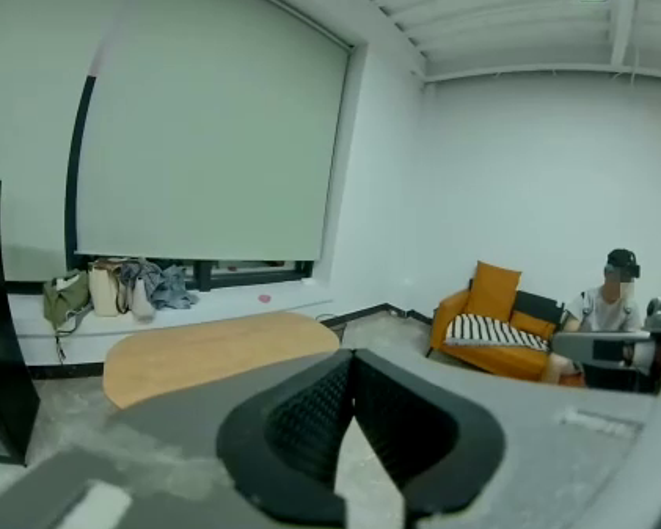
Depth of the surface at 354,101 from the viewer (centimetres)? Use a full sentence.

In camera coordinates, the surface at 354,101 has a depth of 159.2 centimetres.

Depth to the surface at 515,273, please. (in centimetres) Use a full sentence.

From where the picture was taken, the surface at 515,273 is about 167.0 centimetres away.

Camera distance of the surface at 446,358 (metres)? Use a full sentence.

Looking through the camera, the surface at 446,358 is about 1.787 metres away.

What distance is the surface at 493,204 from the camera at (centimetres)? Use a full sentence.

From where the picture was taken, the surface at 493,204 is about 178.8 centimetres away.

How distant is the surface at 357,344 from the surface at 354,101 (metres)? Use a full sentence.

The surface at 357,344 lies at a distance from the surface at 354,101 of about 1.988 metres.

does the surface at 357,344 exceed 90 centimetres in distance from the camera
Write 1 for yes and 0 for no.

1

